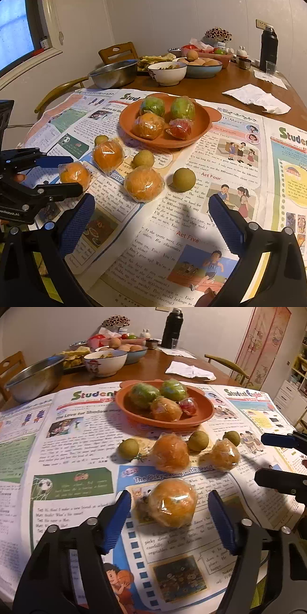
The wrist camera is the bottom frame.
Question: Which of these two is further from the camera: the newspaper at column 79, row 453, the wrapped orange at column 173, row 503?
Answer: the newspaper

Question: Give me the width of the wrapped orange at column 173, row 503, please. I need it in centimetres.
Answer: 3.9 centimetres

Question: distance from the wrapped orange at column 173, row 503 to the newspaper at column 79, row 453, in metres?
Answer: 0.126 metres

